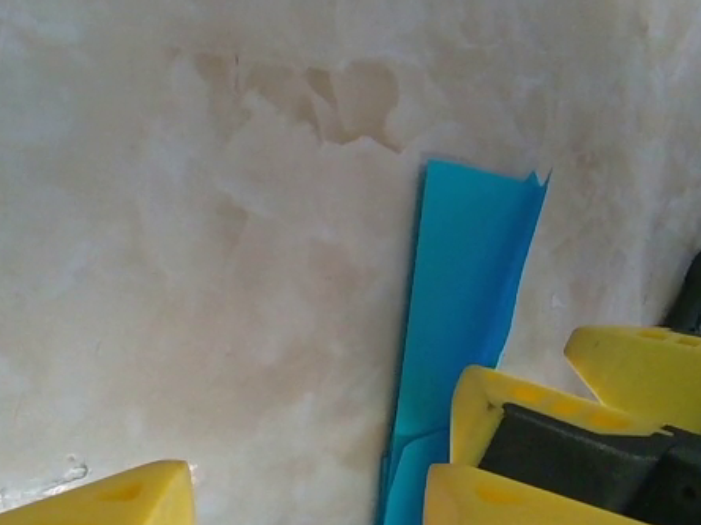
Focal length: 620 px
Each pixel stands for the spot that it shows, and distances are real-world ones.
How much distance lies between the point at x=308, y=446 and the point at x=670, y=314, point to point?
About 31.6 centimeters.

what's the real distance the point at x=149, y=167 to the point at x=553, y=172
Best guess: 19.6 centimeters.

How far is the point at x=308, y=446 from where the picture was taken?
I'd estimate 19.3 centimeters.

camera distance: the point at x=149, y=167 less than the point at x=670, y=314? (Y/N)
Y.

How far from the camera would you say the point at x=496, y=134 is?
Approximately 24.6 centimeters.

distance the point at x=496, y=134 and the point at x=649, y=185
The distance is about 16.5 centimeters.

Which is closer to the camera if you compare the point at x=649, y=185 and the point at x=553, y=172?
It's the point at x=553, y=172.

